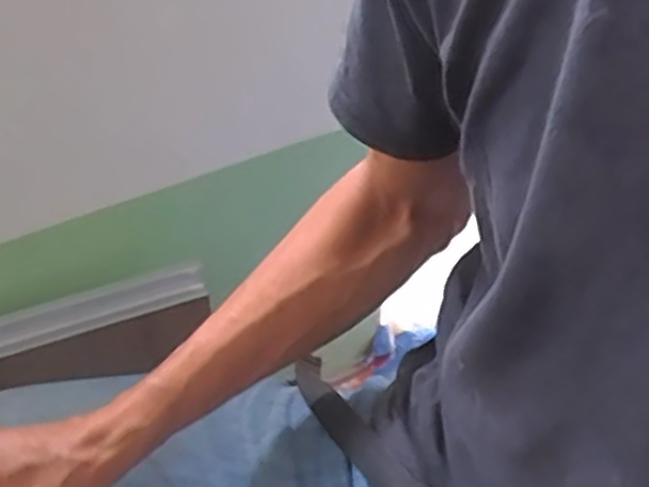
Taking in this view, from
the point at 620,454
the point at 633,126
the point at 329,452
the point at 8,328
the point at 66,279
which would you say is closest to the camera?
the point at 633,126

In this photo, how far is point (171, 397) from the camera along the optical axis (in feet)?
1.384

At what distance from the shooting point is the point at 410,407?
432mm

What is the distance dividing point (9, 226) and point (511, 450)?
22.72 inches

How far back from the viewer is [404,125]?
37.1cm

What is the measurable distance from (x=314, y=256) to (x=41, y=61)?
1.198ft

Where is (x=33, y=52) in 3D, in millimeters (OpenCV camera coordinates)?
(-257, -168, 646)

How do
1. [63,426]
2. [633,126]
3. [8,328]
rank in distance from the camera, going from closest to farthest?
1. [633,126]
2. [63,426]
3. [8,328]

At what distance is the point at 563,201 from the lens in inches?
8.88

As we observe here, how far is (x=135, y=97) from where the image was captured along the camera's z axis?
75.6 cm

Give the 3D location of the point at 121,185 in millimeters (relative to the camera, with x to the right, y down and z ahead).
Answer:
(-218, -62, 779)

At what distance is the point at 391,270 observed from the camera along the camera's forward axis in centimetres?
46.7

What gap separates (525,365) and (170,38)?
0.600 m

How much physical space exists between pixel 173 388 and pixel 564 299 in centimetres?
25.5

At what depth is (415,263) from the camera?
477 mm

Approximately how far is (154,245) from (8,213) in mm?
203

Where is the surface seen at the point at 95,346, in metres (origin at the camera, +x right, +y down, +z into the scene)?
(-0.243, 0.109, 0.766)

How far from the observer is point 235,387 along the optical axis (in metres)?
0.447

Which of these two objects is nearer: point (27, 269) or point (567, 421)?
point (567, 421)

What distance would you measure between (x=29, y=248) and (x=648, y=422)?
2.249 feet

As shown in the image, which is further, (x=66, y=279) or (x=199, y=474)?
(x=66, y=279)

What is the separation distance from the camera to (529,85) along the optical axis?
0.242 metres

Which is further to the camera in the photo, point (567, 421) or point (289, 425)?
point (289, 425)
